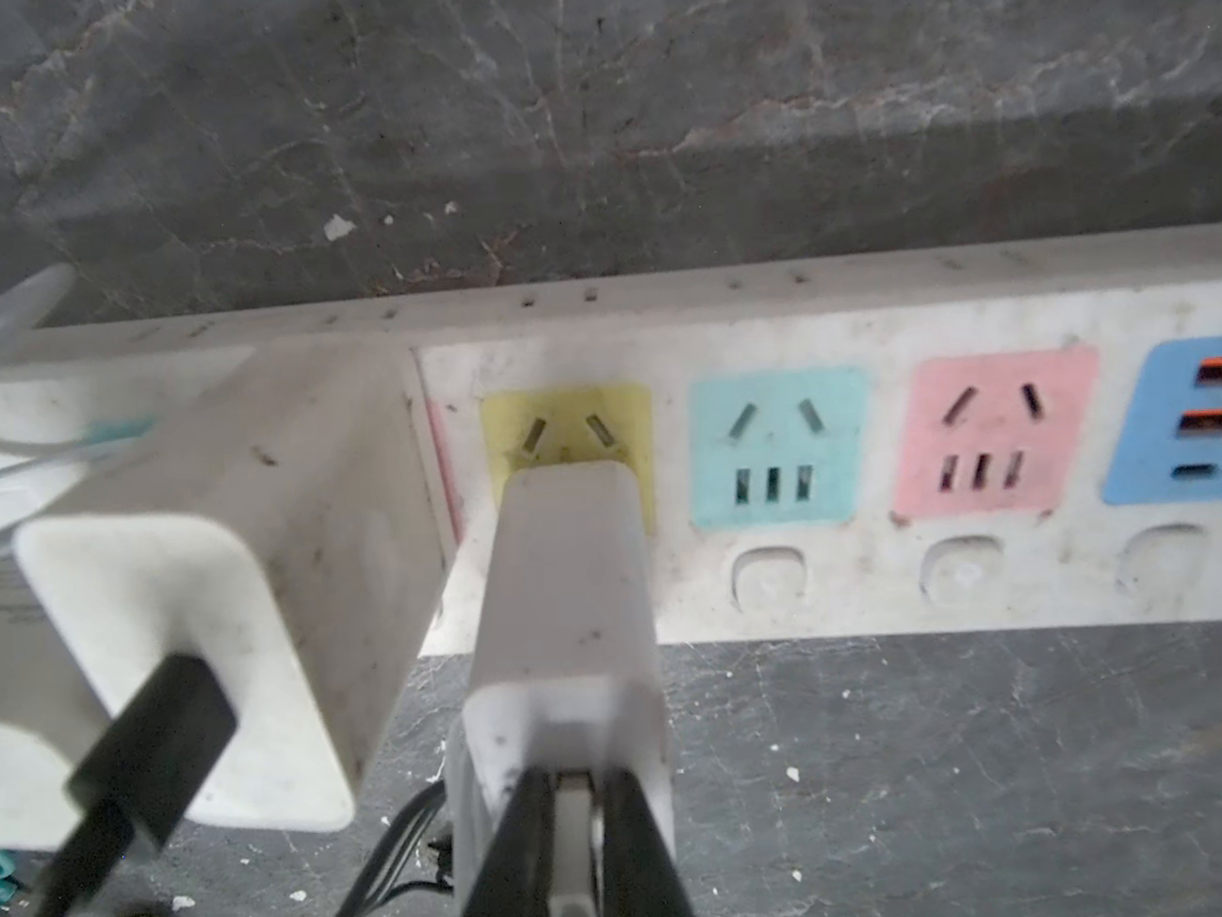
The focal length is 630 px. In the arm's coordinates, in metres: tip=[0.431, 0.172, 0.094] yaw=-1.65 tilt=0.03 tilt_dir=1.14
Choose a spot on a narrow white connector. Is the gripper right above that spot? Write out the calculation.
Narrow white connector: at (566, 859)
Where the gripper would land: (587, 799)
Offset right in the image: about -0.003 m
Offset up in the image: about 0.010 m, after correcting for the viewing angle (in raw pixels, the point is below the landing spot)
Image right, in the arm's axes = (cos(yaw), sin(yaw)) = (cos(-1.65), sin(-1.65)) = (-0.079, -0.997)
Image up, in the arm's axes = (-sin(yaw), cos(yaw)) = (0.997, -0.079)
Move = offset right * image right + offset up * image up = -0.003 * (-0.079, -0.997) + 0.010 * (0.997, -0.079) = (0.010, 0.002) m
Target = tip + move = (0.431, 0.172) + (0.010, 0.002) = (0.441, 0.174) m
Length of the move = sqrt(0.010^2 + 0.002^2) = 0.010 m
Lined up (within 0.02 m)? 0.010 < 0.02, so yes
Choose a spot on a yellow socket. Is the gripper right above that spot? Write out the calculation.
Yellow socket: at (627, 419)
Where the gripper would land: (587, 799)
Offset right in the image: about 0.005 m
Offset up in the image: about 0.036 m
Image right, in the arm's axes = (cos(yaw), sin(yaw)) = (cos(-1.65), sin(-1.65)) = (-0.079, -0.997)
Image up, in the arm's axes = (-sin(yaw), cos(yaw)) = (0.997, -0.079)
Move = offset right * image right + offset up * image up = 0.005 * (-0.079, -0.997) + 0.036 * (0.997, -0.079) = (0.035, -0.008) m
Target = tip + move = (0.431, 0.172) + (0.035, -0.008) = (0.466, 0.164) m
Length of the move = sqrt(0.035^2 + (-0.008)^2) = 0.036 m
Lined up (within 0.02 m)? 0.036 >= 0.02, so no
